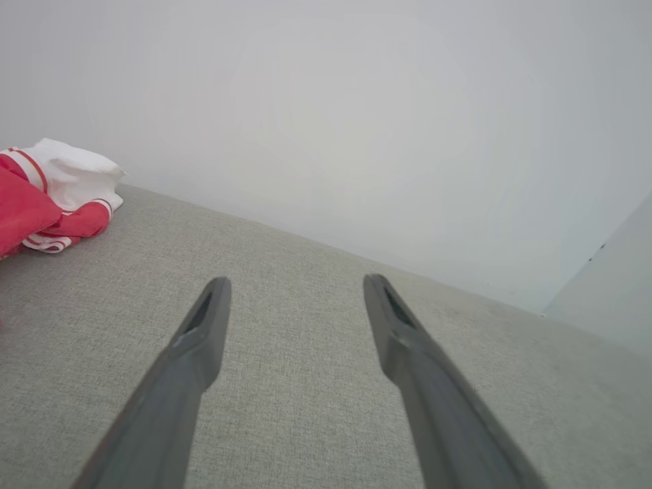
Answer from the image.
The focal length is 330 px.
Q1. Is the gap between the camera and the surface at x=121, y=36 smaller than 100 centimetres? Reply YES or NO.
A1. YES

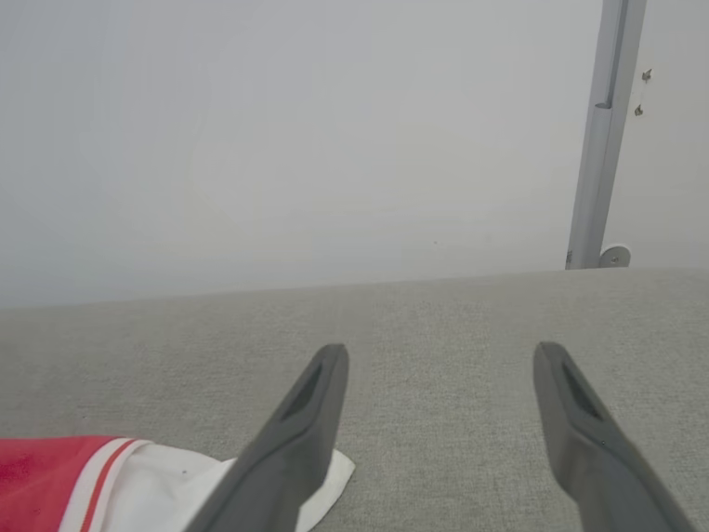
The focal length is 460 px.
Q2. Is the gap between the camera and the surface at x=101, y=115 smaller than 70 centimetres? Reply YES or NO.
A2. YES

